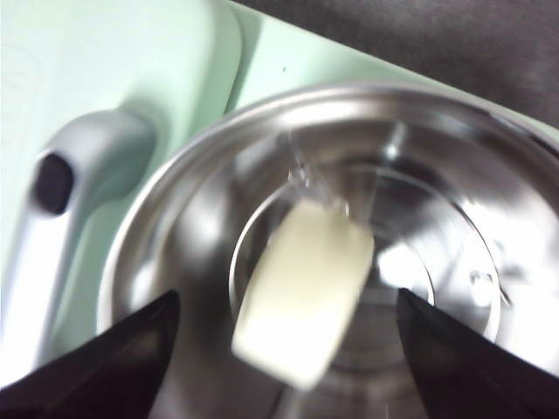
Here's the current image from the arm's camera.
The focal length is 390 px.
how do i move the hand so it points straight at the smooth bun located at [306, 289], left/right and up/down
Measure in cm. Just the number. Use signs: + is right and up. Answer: 0.5, 0.6
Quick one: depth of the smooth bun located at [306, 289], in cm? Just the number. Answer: 12.0
